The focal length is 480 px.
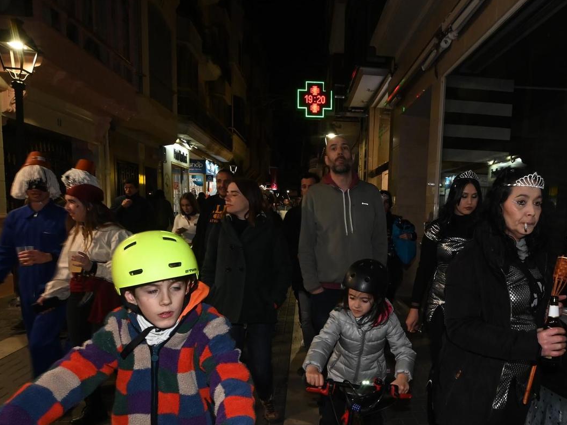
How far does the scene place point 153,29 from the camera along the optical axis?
2074 cm

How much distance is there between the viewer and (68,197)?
4508 mm

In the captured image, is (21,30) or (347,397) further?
(21,30)

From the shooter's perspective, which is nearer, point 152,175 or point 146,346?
point 146,346

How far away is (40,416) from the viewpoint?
1.86 m

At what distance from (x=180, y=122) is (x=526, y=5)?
20.5 metres

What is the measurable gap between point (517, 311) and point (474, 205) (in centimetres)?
202

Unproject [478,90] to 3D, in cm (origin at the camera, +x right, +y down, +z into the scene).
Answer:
(340, -211, 821)

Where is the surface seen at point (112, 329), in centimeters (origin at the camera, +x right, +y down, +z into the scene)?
(-70, 50, 213)

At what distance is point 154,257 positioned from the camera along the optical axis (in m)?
1.96

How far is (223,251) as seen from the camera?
4413 mm

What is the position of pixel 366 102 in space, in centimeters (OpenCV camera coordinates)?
(285, -362, 1635)

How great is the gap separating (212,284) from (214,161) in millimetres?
32753

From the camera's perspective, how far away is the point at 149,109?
19480mm

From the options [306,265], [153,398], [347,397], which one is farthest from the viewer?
[306,265]

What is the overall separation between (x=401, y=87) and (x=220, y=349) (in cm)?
1063

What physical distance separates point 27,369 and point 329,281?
410 centimetres

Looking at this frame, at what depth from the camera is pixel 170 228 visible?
11.7 metres

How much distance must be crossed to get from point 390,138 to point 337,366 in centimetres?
1022

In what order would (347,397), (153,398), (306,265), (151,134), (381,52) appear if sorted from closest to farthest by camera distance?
(153,398) < (347,397) < (306,265) < (381,52) < (151,134)

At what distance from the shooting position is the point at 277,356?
6484 millimetres

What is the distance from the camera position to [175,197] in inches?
1121

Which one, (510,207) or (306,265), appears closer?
(510,207)
